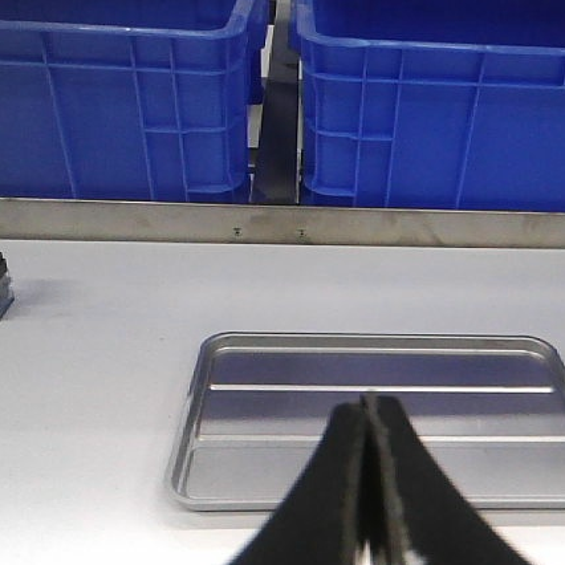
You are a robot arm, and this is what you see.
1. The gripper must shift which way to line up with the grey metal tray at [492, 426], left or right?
Right
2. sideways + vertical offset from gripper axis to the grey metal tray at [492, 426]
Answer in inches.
Right by 3.0 inches, down by 5.8 inches
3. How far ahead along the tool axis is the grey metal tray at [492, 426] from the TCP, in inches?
9.0 inches
